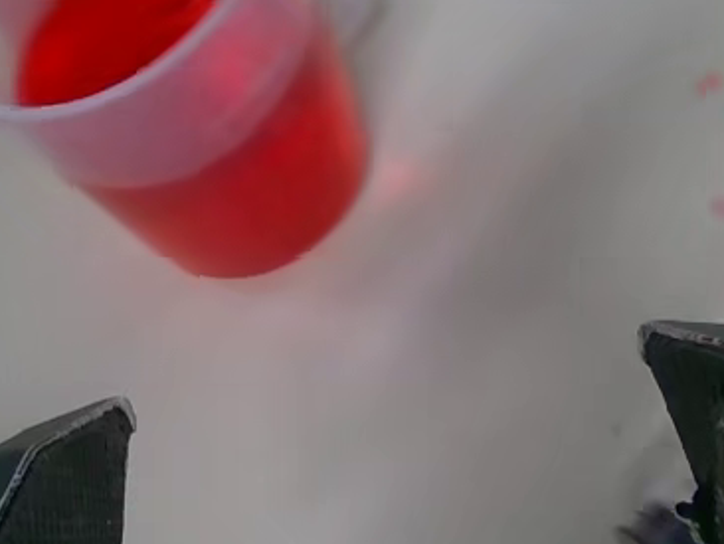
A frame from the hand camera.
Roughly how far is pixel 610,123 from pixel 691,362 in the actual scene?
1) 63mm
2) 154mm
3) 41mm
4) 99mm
2
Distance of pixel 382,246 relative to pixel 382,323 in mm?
23mm
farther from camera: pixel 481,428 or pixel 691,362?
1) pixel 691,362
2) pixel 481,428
2
